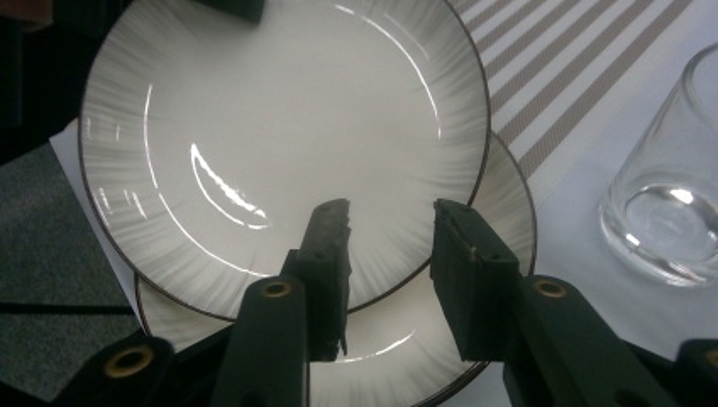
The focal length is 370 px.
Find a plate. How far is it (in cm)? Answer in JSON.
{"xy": [253, 122], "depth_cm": 19.3}
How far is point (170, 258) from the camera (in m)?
0.17
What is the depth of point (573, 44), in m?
0.28
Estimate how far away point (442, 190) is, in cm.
16.9
